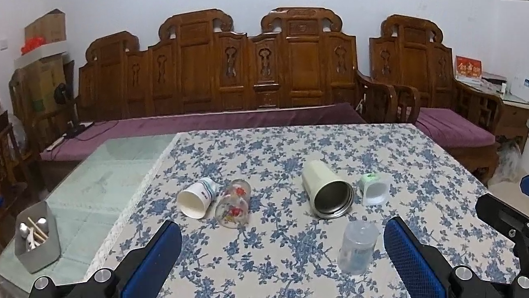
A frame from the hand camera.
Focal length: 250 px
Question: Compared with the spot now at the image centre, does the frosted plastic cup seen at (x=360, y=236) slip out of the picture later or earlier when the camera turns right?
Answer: Later

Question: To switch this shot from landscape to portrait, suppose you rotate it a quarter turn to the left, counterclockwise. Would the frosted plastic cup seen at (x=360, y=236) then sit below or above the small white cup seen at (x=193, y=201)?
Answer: Above

